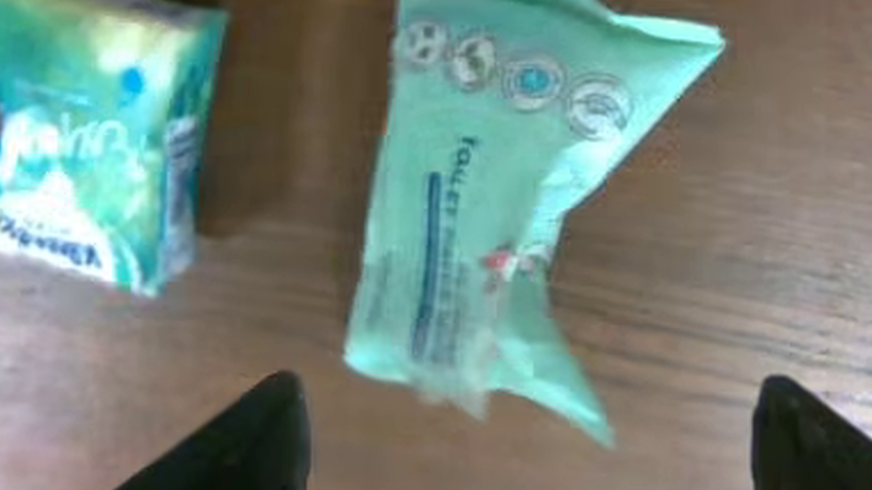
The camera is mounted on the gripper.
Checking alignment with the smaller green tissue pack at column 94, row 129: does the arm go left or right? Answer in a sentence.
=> Compared with the jaws, the smaller green tissue pack at column 94, row 129 is off to the left.
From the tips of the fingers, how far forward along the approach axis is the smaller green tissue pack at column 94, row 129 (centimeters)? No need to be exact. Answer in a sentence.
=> Looking down the gripper's axis, the fingertips are behind the smaller green tissue pack at column 94, row 129 by 9 centimeters.
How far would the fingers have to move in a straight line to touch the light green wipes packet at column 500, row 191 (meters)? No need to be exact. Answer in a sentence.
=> Right now, the light green wipes packet at column 500, row 191 is 0.08 meters from the gripper tips.
